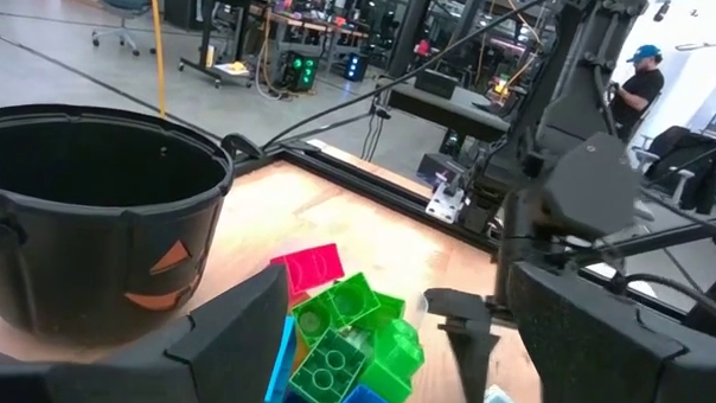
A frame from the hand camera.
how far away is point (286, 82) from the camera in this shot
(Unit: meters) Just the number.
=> 4.639
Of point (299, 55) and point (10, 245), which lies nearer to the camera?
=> point (10, 245)
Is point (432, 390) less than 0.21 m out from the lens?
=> No.
